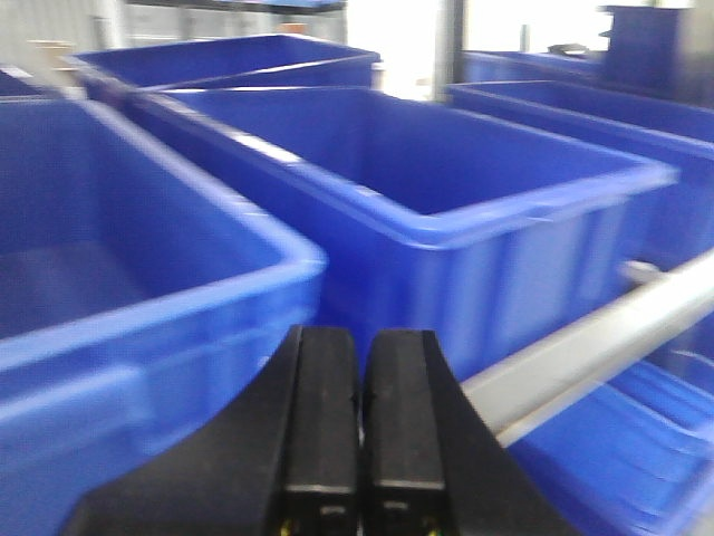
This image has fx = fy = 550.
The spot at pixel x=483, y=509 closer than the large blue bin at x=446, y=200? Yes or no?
yes
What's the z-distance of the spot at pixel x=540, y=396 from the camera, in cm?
about 54.0 cm
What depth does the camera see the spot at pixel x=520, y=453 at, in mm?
about 915 mm
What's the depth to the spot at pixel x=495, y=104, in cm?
about 92.8 cm
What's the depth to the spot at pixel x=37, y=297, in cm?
about 55.4 cm
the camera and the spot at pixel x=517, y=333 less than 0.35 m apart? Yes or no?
no
